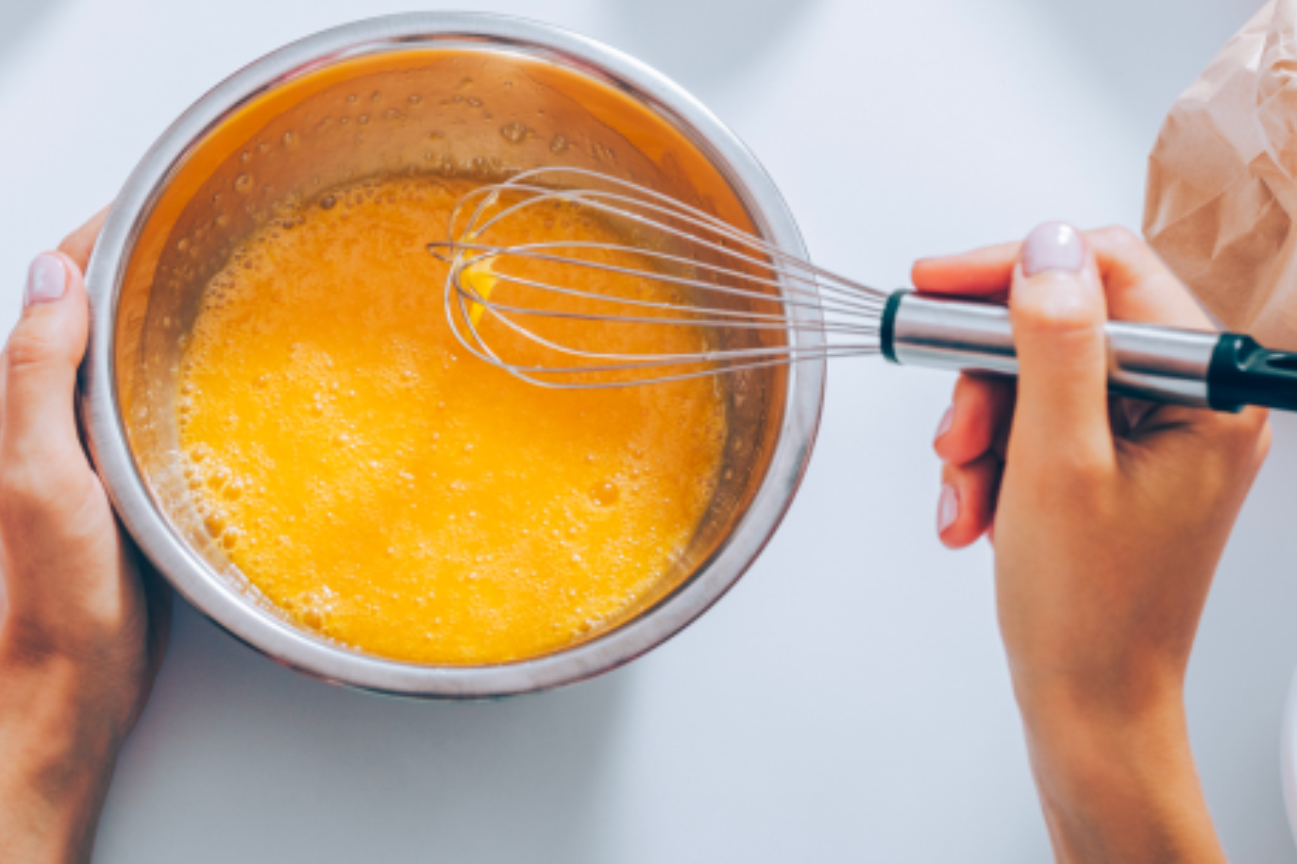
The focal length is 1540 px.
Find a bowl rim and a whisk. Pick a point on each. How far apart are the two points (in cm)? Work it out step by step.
Bowl rim: at (318, 647), depth ≈ 39.3 cm
Whisk: at (768, 304), depth ≈ 44.9 cm
Gap across the image ≈ 15.2 cm
Depth gap = 44.9 − 39.3 = 5.6 cm
Straight-line distance = √(gap across the image² + depth gap²) = √(15.2² + 5.6²) = 16.2 cm
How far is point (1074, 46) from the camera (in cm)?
54.6
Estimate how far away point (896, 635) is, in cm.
49.8
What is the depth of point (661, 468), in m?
0.46
